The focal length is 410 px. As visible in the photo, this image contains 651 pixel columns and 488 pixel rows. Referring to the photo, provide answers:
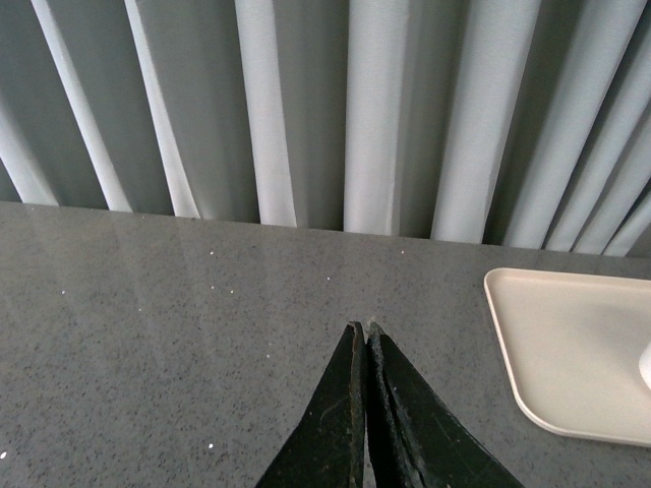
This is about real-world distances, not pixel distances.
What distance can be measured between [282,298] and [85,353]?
20.8 centimetres

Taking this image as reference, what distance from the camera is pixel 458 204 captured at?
1.781 ft

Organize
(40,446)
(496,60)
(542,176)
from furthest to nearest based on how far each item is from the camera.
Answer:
(542,176) → (496,60) → (40,446)

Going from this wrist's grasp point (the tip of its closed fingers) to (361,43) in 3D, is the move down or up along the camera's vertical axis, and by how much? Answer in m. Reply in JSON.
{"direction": "up", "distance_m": 0.247}

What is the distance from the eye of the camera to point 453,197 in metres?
0.541

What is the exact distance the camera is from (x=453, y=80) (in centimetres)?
47.7

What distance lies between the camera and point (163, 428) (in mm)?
334

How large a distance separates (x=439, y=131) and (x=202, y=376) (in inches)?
15.92

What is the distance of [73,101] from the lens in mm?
529

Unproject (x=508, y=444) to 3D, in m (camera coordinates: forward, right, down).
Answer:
(0.324, 0.148, 0.157)

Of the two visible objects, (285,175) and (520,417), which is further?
(285,175)

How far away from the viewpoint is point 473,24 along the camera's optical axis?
1.395 ft

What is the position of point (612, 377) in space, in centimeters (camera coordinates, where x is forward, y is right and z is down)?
(38.1, 27.4, 12.1)

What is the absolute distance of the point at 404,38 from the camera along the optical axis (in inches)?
16.88

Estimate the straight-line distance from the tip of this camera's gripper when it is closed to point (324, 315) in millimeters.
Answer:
353

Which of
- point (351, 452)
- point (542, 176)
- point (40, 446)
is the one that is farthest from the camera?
point (542, 176)

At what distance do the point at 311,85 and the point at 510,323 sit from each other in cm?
36.0

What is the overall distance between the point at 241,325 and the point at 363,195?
24.2 cm

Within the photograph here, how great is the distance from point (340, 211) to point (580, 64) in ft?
1.116

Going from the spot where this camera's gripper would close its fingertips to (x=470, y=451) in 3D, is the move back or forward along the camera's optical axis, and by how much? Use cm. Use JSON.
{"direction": "back", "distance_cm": 4.1}

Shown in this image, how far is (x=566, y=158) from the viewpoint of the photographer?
0.474 m

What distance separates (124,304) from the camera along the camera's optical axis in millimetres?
465

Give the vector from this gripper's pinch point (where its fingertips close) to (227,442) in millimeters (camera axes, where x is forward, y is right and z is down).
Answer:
(222, -87, 133)

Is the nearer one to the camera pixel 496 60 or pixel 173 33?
pixel 496 60

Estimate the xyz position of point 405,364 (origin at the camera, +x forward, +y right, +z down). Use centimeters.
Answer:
(8.2, 1.6, 2.3)

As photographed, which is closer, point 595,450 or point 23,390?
point 595,450

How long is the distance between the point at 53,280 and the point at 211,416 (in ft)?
1.016
